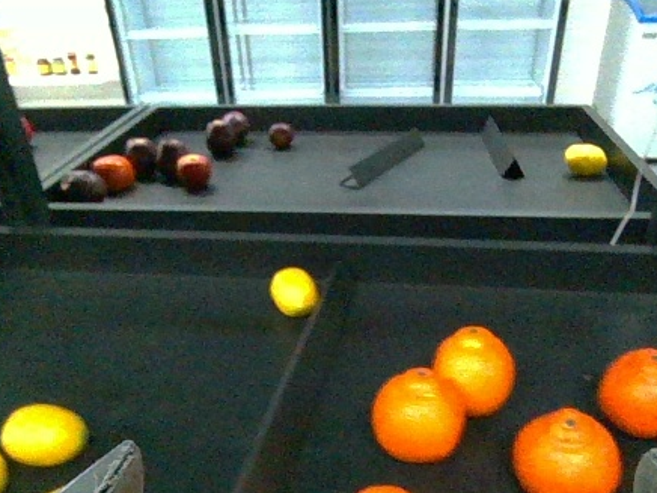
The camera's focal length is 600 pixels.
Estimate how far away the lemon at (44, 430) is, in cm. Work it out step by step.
Real size ~ 6.5 cm
Edges: (44, 404), (44, 465)
Size in pixels = 465 - 404 = 61 px
Distance = focal length * real size / size in pixels = 600 * 6.5 / 61 = 63.9 cm
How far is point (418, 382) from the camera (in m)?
0.628
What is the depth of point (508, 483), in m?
0.612
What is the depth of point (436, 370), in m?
0.680
